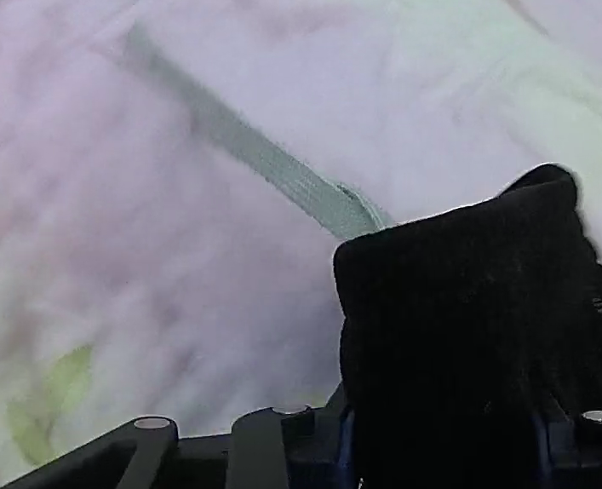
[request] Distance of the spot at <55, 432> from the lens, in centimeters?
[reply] 17.7 cm
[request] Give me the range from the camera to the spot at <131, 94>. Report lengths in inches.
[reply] 9.8 in
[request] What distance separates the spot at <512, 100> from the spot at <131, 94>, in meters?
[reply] 0.255 m
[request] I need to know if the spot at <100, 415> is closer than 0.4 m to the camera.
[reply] yes
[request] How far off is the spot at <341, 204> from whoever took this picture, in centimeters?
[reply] 28.1 cm
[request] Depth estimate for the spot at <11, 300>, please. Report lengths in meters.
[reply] 0.188 m
